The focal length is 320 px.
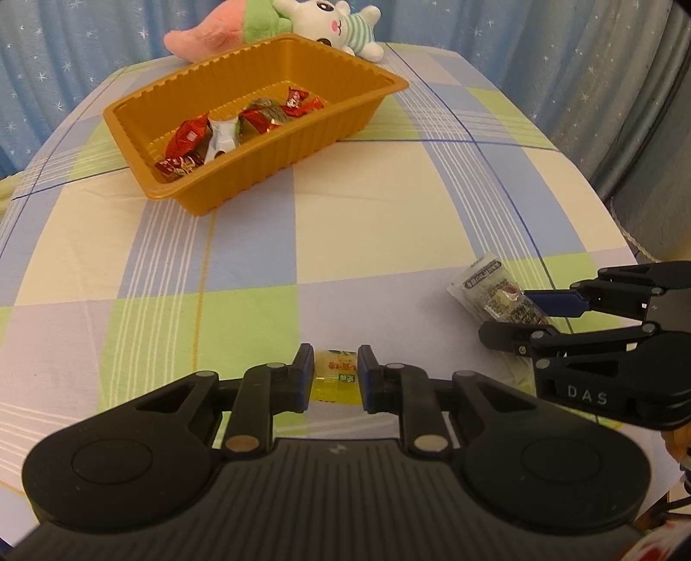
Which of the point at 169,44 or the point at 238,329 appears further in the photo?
the point at 169,44

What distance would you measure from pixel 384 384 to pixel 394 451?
0.134 feet

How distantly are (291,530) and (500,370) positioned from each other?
205 millimetres

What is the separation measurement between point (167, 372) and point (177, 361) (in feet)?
0.034

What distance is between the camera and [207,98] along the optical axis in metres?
0.334

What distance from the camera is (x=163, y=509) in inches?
1.47

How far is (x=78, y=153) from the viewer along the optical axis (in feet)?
1.042

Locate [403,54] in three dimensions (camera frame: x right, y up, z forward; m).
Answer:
(0.129, 0.432, 0.519)

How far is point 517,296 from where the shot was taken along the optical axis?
19.4cm

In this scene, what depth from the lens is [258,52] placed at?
0.340 m

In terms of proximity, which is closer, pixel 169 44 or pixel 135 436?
pixel 135 436

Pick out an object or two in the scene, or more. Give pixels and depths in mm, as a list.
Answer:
- small glossy yellow packet (336,370): 138 mm

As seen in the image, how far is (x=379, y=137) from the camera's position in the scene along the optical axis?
338 millimetres

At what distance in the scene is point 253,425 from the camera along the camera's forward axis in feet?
0.220

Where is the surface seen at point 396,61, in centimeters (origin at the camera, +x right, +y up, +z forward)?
(10.7, 38.7, 48.9)

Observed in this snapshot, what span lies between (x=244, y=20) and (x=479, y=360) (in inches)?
20.67

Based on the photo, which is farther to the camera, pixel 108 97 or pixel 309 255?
pixel 108 97

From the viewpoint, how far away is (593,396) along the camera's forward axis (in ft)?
0.314
